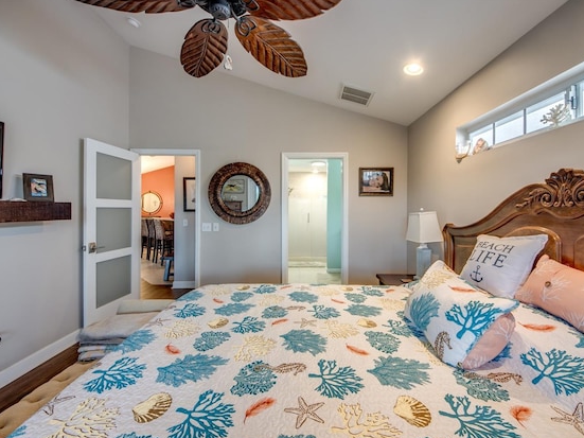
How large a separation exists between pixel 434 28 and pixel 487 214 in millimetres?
1388

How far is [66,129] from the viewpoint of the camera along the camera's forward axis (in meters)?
2.49

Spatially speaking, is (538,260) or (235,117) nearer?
(538,260)

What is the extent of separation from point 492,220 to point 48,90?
146 inches

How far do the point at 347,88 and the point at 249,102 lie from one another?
128cm

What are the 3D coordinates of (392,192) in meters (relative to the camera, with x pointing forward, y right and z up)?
(3.38, 1.35, 0.35)

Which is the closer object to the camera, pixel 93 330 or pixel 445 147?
pixel 93 330

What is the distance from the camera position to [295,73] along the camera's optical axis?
175 cm

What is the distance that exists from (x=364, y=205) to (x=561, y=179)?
7.09 ft

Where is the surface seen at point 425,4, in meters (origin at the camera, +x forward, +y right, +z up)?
(1.58, 0.84, 1.33)

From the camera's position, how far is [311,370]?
99 centimetres

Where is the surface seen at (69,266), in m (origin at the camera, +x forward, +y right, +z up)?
(2.54, -2.10, -0.45)

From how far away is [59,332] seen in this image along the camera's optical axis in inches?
95.5

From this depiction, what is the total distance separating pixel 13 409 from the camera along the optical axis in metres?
1.41

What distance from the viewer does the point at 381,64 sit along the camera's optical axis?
2.23 metres

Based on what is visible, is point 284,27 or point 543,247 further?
point 284,27

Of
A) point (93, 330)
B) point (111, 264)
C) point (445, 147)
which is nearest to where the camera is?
point (93, 330)

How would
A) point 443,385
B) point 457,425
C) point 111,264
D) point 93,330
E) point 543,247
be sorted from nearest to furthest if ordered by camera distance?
point 457,425, point 443,385, point 543,247, point 93,330, point 111,264

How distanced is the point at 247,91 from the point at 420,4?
2.24 m

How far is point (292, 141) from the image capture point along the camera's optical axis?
3.35 m

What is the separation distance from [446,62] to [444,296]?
6.20 feet

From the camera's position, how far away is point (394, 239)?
3.40m

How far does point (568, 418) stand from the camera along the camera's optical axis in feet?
2.34
